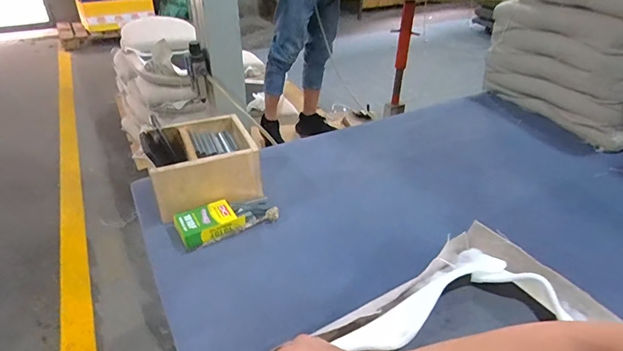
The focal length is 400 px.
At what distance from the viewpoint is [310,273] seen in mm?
737

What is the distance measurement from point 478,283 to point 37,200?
86.55 inches

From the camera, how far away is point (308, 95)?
2.05 metres

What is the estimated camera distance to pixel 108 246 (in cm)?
181.2

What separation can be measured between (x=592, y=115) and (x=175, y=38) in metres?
2.05

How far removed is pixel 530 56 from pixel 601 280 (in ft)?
2.32

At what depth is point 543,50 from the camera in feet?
3.82

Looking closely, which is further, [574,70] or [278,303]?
[574,70]

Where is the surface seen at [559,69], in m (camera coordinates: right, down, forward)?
(0.692, -0.295, 1.122)

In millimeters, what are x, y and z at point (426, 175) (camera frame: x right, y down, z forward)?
(277, -1, 967)

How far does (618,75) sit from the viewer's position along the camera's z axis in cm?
99.4

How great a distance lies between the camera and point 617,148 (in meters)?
1.08

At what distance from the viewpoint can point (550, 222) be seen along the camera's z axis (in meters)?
0.88

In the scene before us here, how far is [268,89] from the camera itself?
196.7 centimetres

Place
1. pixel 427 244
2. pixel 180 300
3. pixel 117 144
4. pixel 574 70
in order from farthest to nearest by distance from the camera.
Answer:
pixel 117 144 > pixel 574 70 > pixel 427 244 > pixel 180 300

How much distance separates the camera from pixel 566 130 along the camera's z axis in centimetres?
113.7

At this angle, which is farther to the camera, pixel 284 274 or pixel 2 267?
pixel 2 267

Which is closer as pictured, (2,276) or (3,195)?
(2,276)

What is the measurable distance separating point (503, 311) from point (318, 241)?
34.7cm

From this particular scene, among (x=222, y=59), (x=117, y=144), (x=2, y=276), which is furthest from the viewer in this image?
(x=117, y=144)

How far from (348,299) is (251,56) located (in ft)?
7.77

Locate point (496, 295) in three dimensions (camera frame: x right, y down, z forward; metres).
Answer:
(0.286, 0.185, 0.621)

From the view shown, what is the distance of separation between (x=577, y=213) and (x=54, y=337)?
170.1cm
